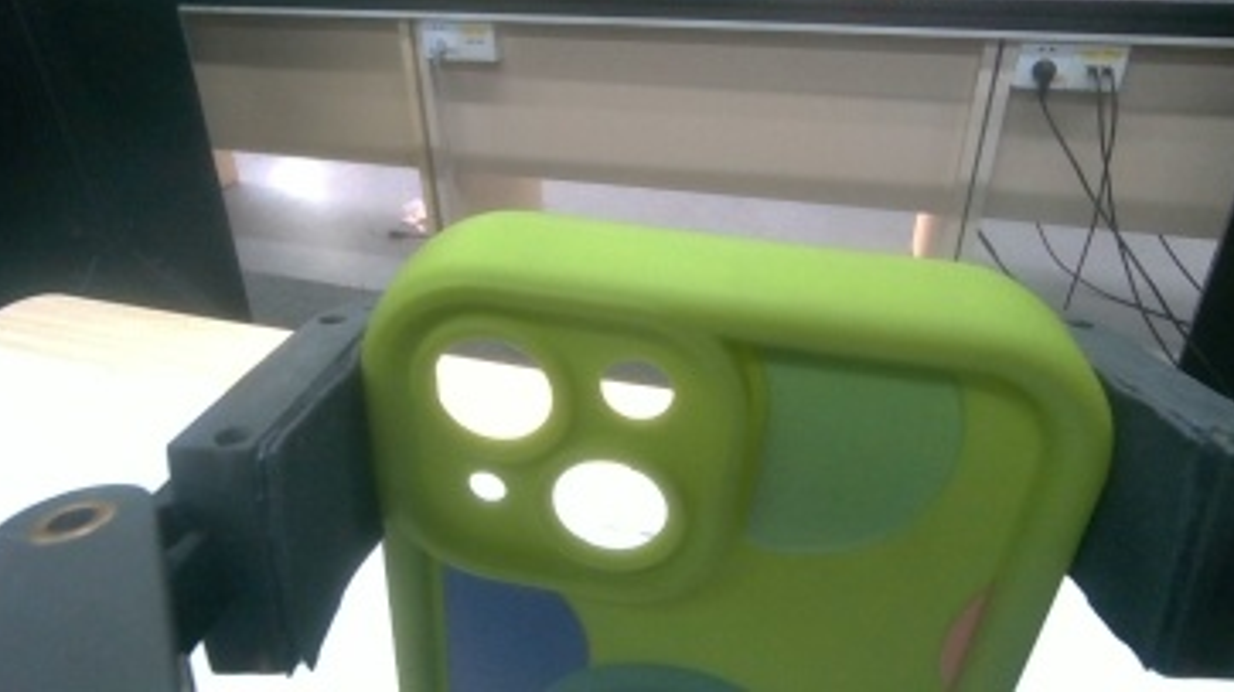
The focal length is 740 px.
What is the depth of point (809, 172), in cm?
155.2
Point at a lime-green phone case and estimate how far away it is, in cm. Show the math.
Pixel: (741, 455)
Opposite edges: (373, 451), (1106, 451)
Span in the image = 1106 - 373 = 733 px
Physical span: about 7.7 cm
Depth = focal length * physical span / span in the image = 740 * 7.7 / 733 = 7.8 cm
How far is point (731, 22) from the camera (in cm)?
102.3
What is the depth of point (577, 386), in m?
0.078
